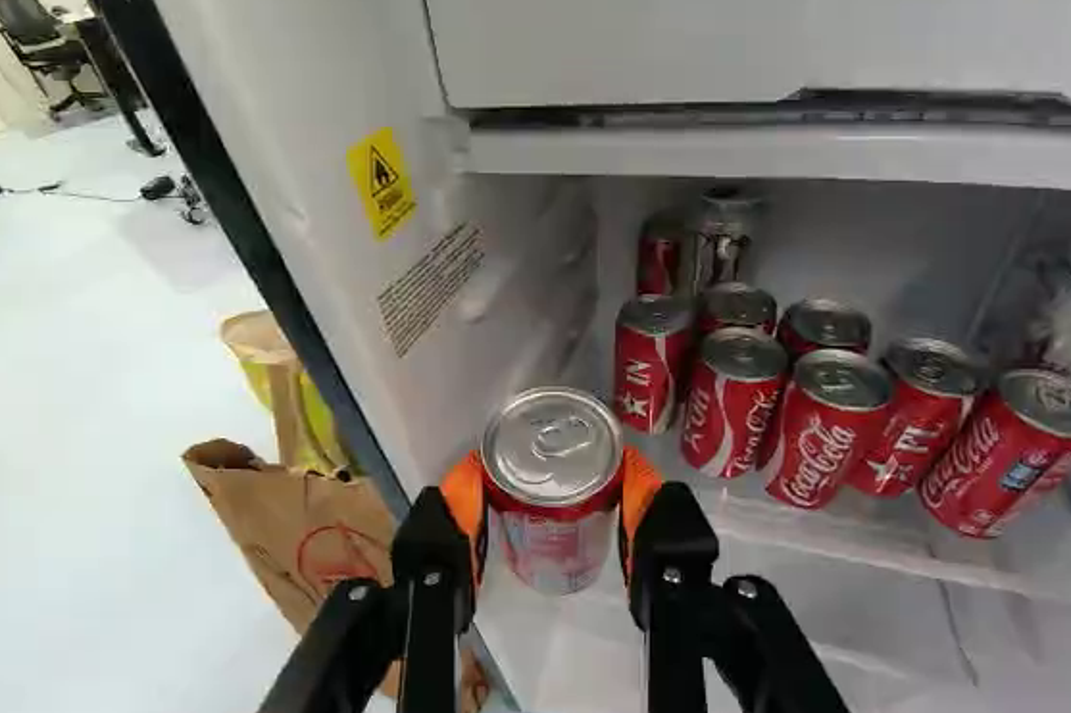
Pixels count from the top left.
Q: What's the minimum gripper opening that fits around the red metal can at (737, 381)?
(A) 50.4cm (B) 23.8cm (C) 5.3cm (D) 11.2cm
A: C
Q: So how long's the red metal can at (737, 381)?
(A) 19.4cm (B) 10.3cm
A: B
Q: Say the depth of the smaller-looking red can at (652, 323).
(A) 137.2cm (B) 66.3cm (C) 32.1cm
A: C
